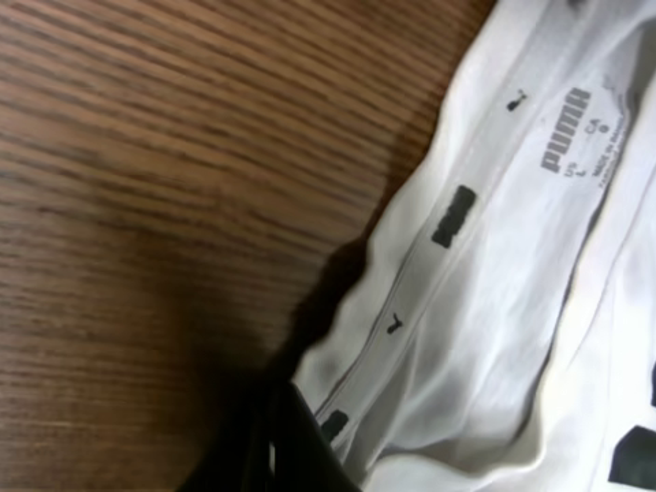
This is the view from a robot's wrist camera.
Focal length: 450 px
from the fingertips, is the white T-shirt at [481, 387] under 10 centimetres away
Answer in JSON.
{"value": true}
